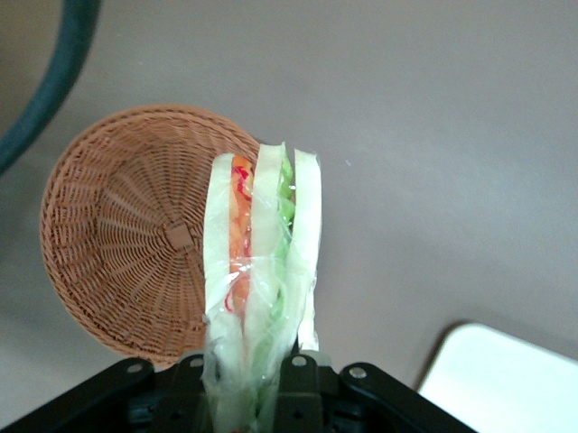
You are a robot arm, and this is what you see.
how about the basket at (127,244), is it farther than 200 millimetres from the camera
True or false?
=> true
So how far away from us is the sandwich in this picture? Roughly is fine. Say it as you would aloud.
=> one hundred thirty millimetres
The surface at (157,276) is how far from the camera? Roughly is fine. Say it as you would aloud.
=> four hundred thirty millimetres
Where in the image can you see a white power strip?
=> not in frame
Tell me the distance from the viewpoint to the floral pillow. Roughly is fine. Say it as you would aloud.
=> not in frame
